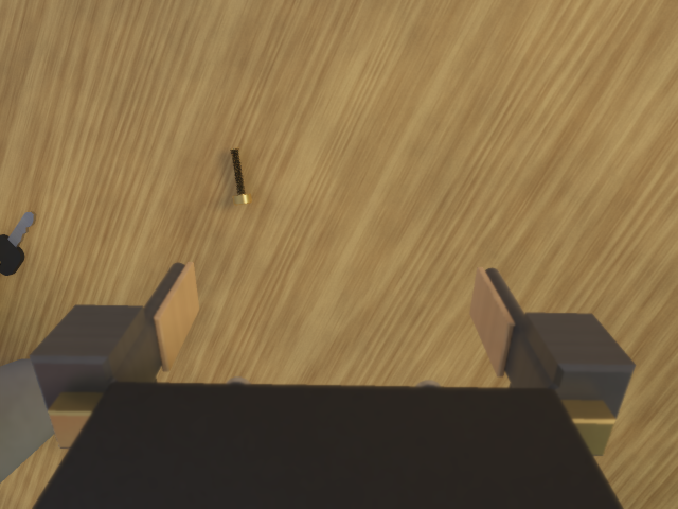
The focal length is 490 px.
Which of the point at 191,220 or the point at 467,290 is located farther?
the point at 191,220

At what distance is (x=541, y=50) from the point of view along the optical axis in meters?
0.210

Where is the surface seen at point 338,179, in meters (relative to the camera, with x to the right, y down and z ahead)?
(0.000, -0.037, 0.241)

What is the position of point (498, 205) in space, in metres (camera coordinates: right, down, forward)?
(0.075, -0.023, 0.228)

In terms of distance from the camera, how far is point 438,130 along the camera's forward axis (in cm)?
22.6

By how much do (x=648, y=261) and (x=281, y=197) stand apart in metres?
0.175

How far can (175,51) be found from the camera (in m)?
0.245

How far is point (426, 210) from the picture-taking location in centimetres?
23.5

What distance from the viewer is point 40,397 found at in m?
0.287

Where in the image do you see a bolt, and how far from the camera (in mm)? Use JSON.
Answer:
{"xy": [239, 181], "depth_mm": 246}

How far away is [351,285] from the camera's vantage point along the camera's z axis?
0.826 feet

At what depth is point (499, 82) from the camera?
0.216m

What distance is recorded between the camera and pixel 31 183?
280 millimetres

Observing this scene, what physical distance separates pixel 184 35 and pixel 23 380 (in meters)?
0.217

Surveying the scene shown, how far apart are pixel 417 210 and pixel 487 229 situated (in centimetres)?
3.4

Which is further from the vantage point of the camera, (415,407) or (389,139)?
(389,139)

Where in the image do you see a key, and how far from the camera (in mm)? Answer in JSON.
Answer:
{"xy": [12, 245], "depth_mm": 288}

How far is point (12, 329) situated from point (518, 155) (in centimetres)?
31.4

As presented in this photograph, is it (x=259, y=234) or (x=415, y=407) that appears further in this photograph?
(x=259, y=234)
